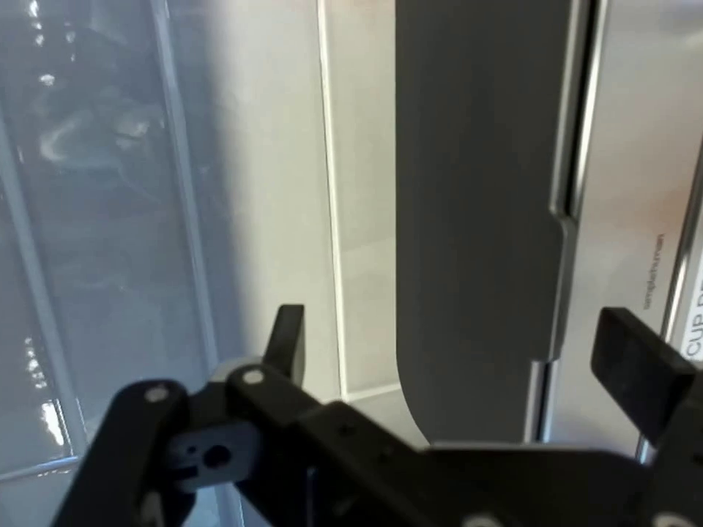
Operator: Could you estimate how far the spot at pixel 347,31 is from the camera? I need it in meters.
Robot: 0.379
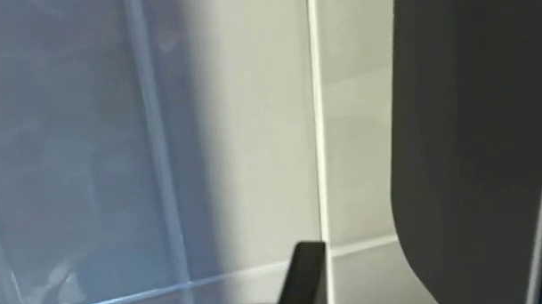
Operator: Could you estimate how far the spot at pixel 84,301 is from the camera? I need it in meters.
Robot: 0.450
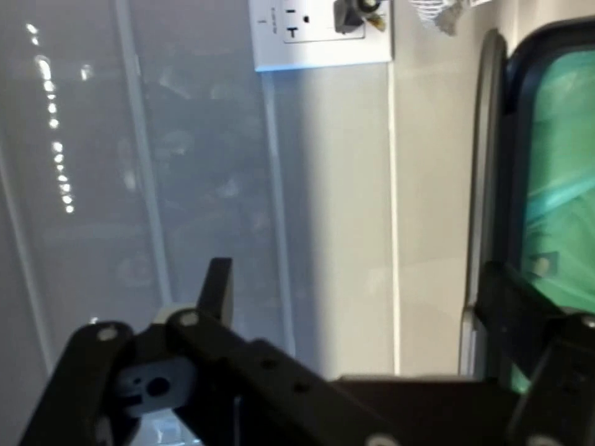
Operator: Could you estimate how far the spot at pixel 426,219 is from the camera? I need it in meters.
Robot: 0.428
